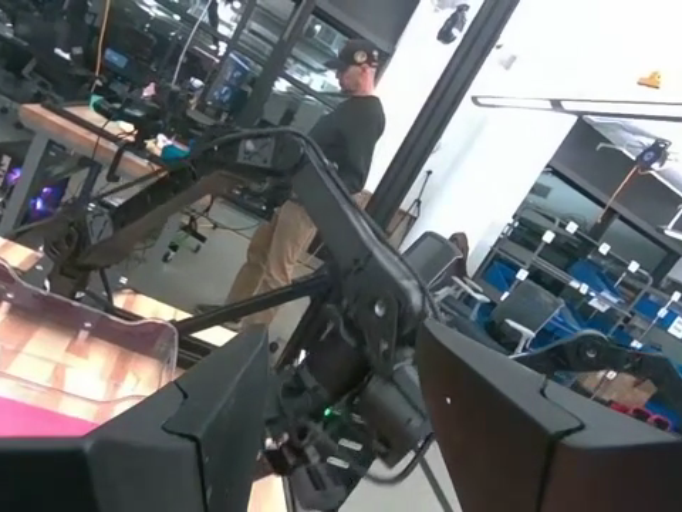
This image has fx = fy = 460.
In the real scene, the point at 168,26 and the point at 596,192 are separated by four hundred fifty-two centimetres, point to point.
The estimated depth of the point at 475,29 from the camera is sixty-five centimetres.
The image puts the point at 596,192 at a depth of four hundred ninety-two centimetres.
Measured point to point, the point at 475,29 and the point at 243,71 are two hundred seventy-four centimetres apart.
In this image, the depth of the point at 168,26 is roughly four hundred twelve centimetres.
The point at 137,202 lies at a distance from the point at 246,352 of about fifty-five centimetres.
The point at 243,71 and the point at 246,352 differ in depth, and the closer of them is the point at 246,352.
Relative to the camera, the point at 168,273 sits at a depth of three hundred centimetres.
